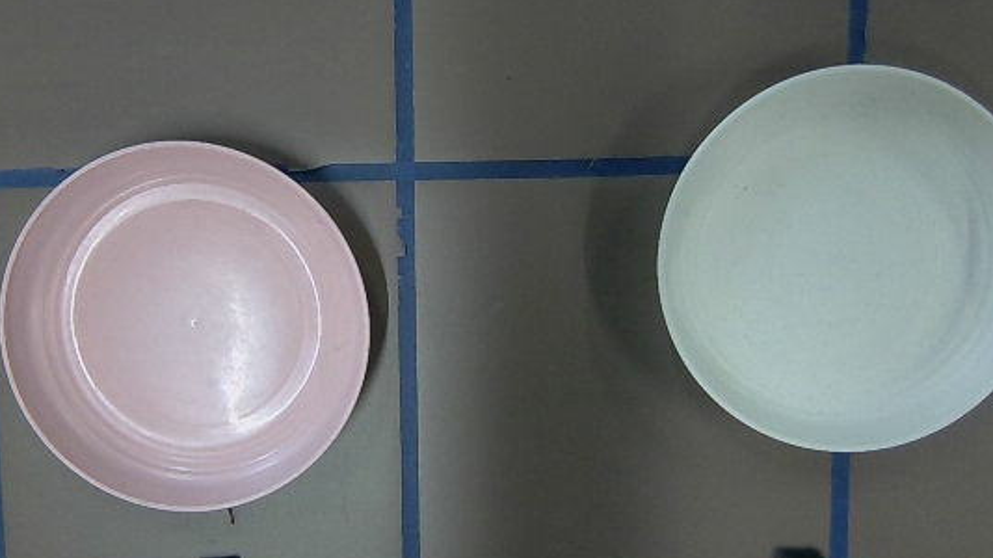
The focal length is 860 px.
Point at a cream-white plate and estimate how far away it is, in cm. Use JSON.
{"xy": [848, 261], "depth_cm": 46.6}
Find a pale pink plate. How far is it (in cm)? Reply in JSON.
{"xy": [185, 326], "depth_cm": 48.8}
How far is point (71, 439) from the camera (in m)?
0.483
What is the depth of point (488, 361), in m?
0.485
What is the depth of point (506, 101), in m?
0.471
